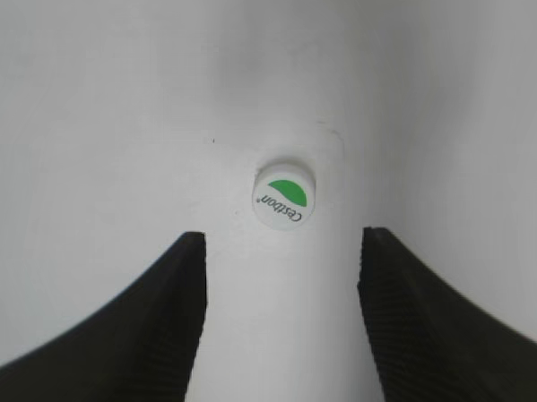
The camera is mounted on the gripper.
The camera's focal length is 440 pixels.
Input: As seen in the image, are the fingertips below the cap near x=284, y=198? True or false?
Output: True.
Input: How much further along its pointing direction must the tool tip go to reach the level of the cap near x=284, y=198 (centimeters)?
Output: Still 8.1 centimeters.
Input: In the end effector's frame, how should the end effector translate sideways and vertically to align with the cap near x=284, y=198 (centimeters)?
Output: You'd move 0.1 centimeters to the right and 2.3 centimeters down.
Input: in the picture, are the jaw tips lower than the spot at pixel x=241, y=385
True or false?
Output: False.
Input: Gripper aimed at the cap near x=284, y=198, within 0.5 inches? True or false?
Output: False
